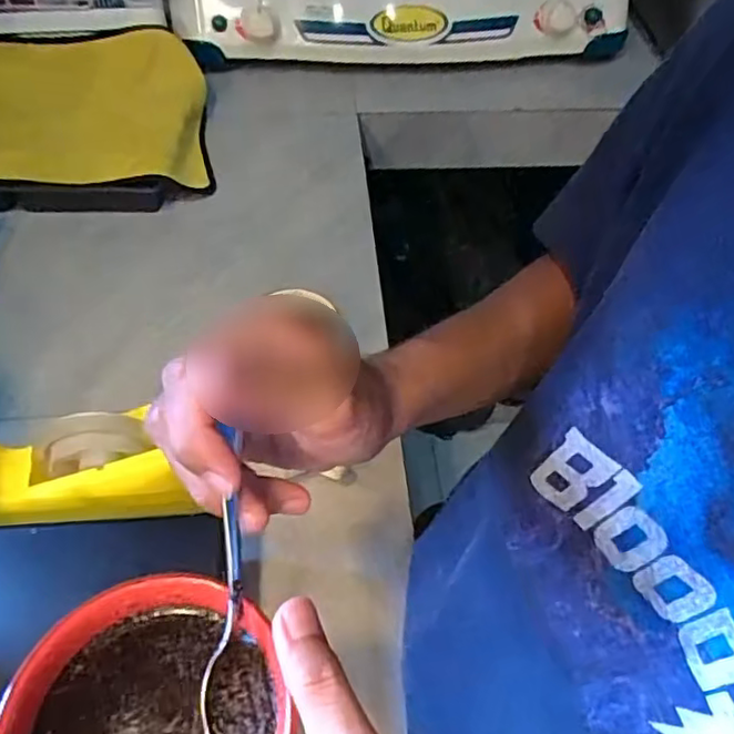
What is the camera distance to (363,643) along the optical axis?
558 mm

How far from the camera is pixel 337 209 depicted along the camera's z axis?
0.878m

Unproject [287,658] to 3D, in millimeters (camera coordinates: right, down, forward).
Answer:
(-26, 97, 229)

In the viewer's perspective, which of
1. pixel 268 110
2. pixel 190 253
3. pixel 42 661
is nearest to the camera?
pixel 42 661

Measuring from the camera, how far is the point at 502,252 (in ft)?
4.047

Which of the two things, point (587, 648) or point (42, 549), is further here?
point (42, 549)

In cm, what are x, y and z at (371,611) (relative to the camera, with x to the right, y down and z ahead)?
(0.5, 20.3, 56.8)

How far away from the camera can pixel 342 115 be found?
994 mm

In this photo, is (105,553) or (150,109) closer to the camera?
(105,553)

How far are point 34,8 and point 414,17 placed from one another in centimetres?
53.7

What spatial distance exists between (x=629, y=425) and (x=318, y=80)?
2.926 ft

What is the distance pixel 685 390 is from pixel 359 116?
0.856m

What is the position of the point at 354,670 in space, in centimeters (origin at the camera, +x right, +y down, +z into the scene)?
(-1.0, 24.2, 54.9)

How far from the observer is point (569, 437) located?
30.4 cm

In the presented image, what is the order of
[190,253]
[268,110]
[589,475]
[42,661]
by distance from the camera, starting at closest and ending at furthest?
[42,661] < [589,475] < [190,253] < [268,110]

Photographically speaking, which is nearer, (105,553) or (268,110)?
(105,553)

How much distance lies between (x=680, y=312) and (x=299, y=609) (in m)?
0.177

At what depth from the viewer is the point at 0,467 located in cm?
55.6

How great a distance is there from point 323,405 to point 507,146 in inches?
36.88

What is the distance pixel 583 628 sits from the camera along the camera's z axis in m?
0.309

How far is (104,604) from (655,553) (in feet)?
0.685

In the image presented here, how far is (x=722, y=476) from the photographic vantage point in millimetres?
234

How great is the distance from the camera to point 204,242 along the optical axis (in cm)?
82.2
